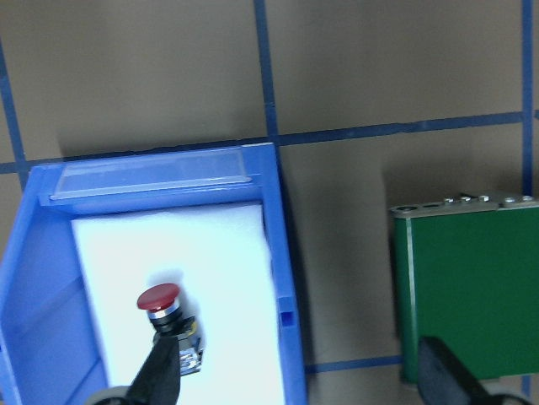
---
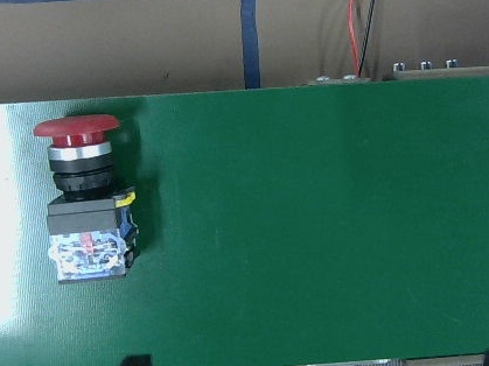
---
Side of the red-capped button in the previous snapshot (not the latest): left.
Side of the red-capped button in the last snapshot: left.
